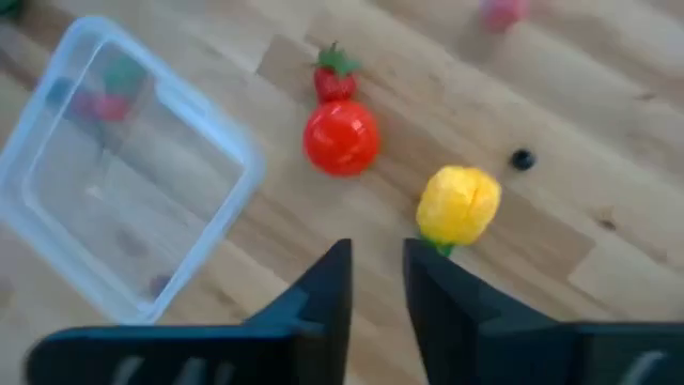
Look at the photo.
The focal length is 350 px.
Measure how far the empty tupperware seen at column 64, row 139 is from the gripper's fingertips. Use inches. Leave out the unit.
Answer:
14.2
How far should the hand move laterally to line up with the yellow pepper seen at column 457, row 205 in inches? Leave out the unit. Positive means right.
Answer:
+2.3
How far ahead of your fingertips is the yellow pepper seen at column 457, row 205, counting only the way the gripper faces in inches? Leave out the unit.
Answer:
4.3
